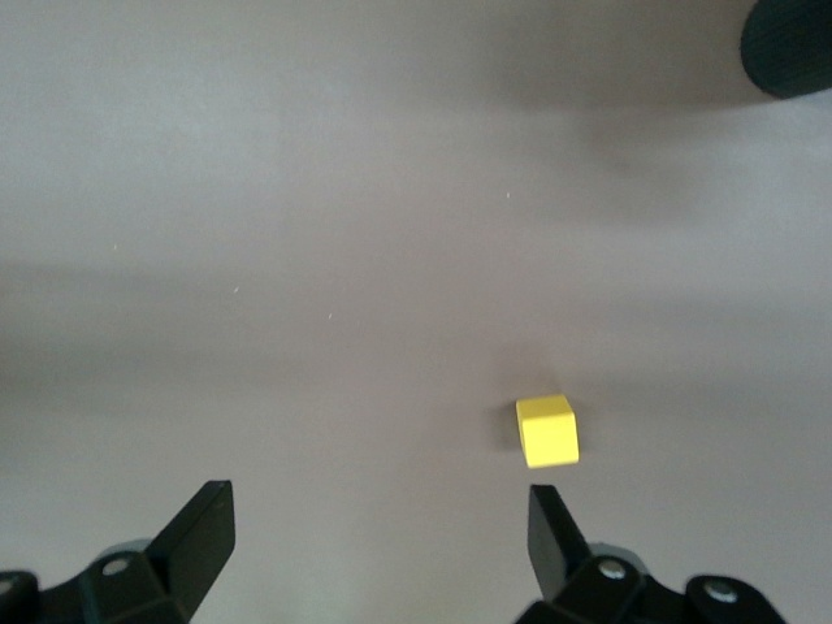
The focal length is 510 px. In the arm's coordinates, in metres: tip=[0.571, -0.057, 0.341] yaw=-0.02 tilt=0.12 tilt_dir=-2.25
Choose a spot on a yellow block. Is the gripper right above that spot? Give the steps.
Yellow block: pixel (544, 416)
Going straight down, the gripper lands at: (431, 301)
Offset right in the image ≈ 0.106 m
Offset up in the image ≈ -0.100 m
Image right, in the arm's axes = (cos(yaw), sin(yaw)) = (cos(-0.02), sin(-0.02)) = (1.000, -0.020)
Image up, in the arm's axes = (-sin(yaw), cos(yaw)) = (0.020, 1.000)
Move = offset right · image right + offset up · image up = 0.106 · (1.000, -0.020) + (-0.100) · (0.020, 1.000) = (0.104, -0.102) m
New position = tip + move = (0.571, -0.057) + (0.104, -0.102) = (0.675, -0.159) m
Distance to move = √(0.104² + (-0.102)²) = 0.146 m
Lined up (within 0.02 m)? 0.146 ≥ 0.02, so no
